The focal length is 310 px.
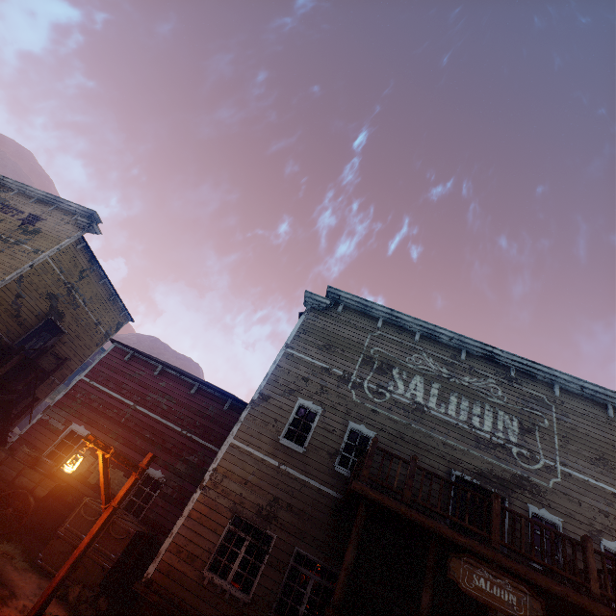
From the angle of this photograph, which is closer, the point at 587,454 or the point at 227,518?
the point at 227,518

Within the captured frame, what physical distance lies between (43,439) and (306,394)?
36.1ft

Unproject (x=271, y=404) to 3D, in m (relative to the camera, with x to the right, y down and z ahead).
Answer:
(-1.31, 3.52, 11.22)

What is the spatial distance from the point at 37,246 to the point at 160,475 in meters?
14.3

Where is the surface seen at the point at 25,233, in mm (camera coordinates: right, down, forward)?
(-16065, -4242, 17516)

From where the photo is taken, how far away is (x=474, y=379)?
40.9 feet

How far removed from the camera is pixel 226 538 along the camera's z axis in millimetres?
8805

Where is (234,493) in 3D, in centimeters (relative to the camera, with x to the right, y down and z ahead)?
(-224, 564, 938)

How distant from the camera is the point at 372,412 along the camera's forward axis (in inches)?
445

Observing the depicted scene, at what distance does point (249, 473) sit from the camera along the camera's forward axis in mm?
9750

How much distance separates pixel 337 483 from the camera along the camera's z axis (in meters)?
9.73

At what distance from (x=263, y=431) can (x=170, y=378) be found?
21.3 feet

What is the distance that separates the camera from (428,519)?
6523 mm

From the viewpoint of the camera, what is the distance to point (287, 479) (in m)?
9.71

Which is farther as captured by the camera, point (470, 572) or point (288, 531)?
point (288, 531)

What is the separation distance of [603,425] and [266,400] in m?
12.7

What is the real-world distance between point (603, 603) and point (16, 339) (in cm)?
2431

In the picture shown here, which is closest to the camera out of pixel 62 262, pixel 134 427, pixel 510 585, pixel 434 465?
pixel 510 585

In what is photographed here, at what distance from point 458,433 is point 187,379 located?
463 inches

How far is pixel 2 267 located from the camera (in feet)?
51.7

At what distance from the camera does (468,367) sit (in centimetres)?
1282

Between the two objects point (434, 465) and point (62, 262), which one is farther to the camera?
point (62, 262)

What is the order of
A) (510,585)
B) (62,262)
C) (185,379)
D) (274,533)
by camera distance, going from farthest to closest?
(62,262) > (185,379) > (274,533) > (510,585)
